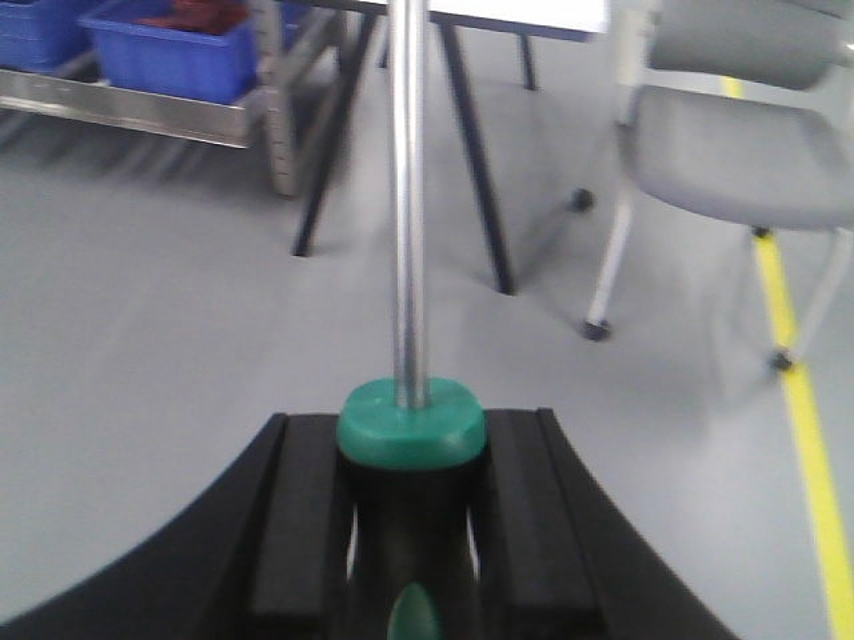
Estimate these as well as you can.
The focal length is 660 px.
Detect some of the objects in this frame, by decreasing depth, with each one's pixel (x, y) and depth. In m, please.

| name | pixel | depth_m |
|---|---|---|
| metal shelf rack | [75, 91] | 1.579 |
| blue plastic bin | [219, 70] | 1.486 |
| gray chair | [762, 167] | 1.340 |

